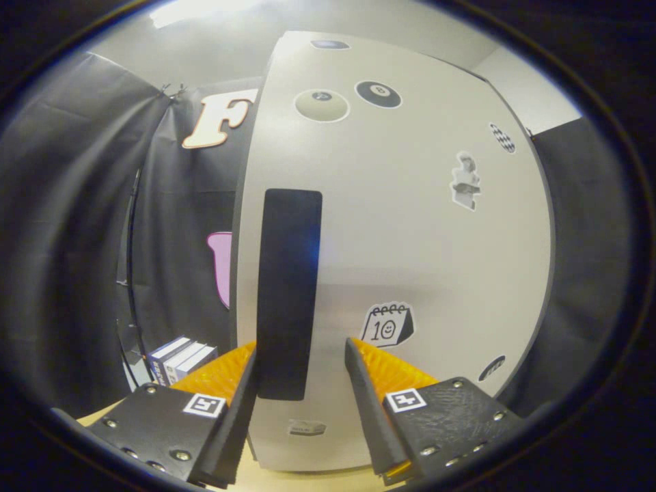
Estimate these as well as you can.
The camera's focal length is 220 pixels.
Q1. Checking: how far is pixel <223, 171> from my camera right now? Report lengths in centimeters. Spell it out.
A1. Sixty-two centimetres.

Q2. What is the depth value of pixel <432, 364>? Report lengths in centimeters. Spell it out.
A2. Sixteen centimetres.

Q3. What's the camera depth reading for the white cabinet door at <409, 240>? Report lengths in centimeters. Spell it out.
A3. Sixteen centimetres.

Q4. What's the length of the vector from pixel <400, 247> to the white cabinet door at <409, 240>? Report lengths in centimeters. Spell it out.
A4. One centimetre.

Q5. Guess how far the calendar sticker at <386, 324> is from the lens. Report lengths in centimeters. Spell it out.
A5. Fifteen centimetres.

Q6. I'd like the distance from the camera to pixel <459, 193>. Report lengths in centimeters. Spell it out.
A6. Seventeen centimetres.

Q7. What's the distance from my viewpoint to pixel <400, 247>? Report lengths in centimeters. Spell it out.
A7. Fifteen centimetres.

